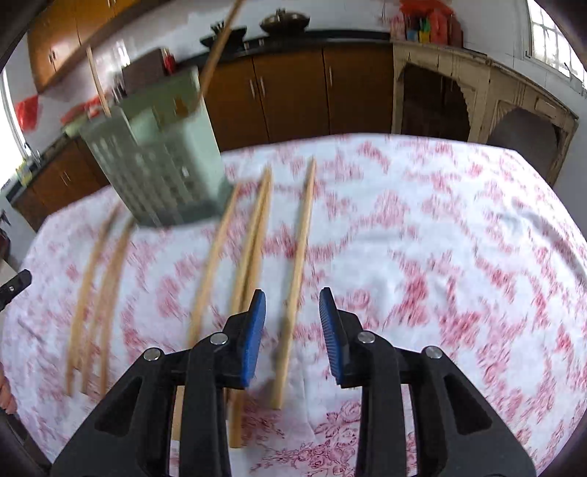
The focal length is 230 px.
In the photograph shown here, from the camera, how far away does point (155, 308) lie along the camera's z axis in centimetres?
16.1

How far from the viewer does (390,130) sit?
49.35 inches

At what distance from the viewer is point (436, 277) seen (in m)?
0.149

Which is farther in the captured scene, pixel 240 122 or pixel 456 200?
pixel 240 122

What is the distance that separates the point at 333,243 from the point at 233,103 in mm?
1246

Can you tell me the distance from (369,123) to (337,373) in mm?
1459

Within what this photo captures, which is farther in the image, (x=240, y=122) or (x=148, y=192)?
(x=240, y=122)

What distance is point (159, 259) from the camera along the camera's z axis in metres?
0.196

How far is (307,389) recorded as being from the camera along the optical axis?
4.48 inches

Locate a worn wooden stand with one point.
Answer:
[477,92]

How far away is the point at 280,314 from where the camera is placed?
15.0 cm

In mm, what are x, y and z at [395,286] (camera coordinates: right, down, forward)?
(74, 35, 151)

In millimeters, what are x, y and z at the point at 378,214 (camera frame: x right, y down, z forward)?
(78, -22, 199)

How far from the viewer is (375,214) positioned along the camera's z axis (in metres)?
0.200

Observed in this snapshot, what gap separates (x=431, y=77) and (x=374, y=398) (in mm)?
1548

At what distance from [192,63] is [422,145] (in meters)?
1.790

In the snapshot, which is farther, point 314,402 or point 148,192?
point 148,192

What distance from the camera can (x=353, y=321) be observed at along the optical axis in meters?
0.092
